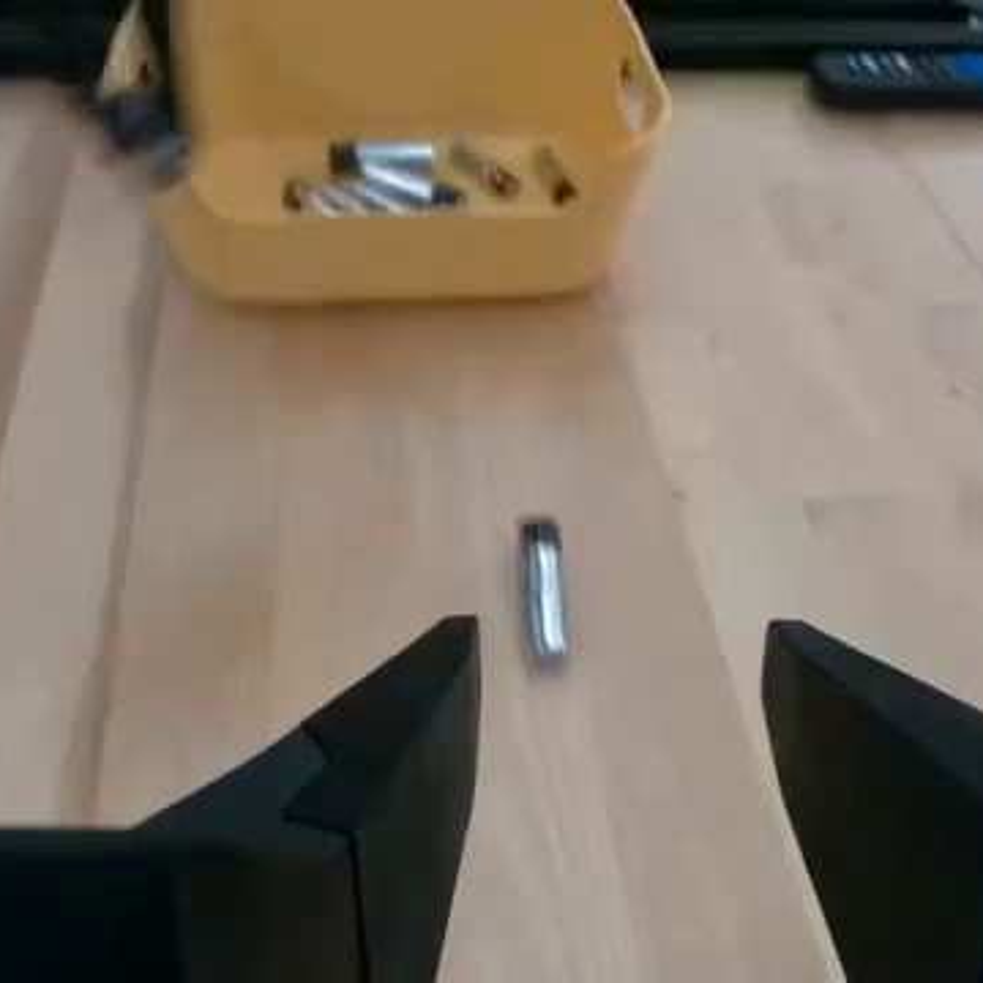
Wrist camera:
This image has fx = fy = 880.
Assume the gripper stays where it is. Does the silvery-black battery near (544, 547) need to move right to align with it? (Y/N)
Y.

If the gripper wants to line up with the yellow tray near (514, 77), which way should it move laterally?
Left.

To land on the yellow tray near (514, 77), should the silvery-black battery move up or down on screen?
Up.

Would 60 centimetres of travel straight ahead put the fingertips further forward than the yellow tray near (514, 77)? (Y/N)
Y.

